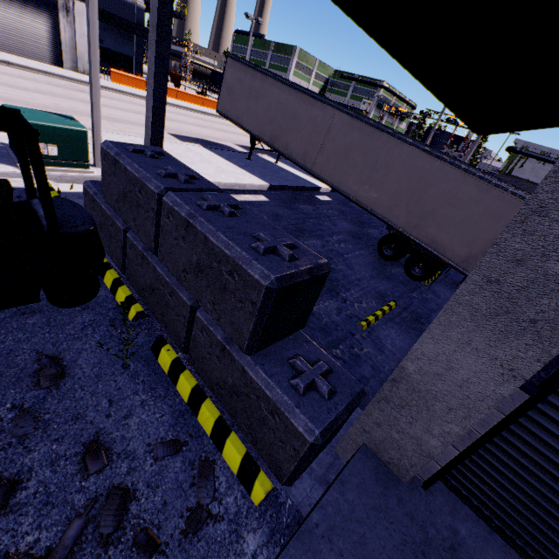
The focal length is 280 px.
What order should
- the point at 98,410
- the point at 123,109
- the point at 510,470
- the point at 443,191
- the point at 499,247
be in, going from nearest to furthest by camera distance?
the point at 499,247 < the point at 510,470 < the point at 98,410 < the point at 443,191 < the point at 123,109

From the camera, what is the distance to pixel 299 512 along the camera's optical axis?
269 centimetres

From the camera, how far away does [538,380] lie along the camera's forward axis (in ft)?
6.82

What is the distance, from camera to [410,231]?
400 inches

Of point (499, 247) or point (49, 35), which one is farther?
point (49, 35)

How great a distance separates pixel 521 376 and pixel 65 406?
4.02 metres

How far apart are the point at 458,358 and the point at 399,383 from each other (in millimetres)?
601

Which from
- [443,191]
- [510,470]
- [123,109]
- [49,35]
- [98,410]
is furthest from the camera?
[49,35]

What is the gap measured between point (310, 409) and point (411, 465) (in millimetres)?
1164

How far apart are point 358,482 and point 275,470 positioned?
0.82 metres

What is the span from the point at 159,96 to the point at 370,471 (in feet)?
20.9

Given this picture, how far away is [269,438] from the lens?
2.84 meters

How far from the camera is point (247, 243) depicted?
9.21ft

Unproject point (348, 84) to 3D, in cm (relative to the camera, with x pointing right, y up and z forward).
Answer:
(1835, 5225, 7481)

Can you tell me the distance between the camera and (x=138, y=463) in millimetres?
2617

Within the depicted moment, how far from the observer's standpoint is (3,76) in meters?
15.5

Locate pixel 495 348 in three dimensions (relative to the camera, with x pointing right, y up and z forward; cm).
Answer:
(159, -51, 206)

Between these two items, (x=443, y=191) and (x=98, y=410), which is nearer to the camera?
(x=98, y=410)

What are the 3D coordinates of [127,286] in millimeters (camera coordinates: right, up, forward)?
(-2457, -106, 4531)

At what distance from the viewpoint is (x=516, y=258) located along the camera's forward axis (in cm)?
187

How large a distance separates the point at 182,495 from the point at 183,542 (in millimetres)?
326

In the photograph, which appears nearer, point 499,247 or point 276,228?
point 499,247

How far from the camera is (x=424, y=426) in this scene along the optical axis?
255 cm
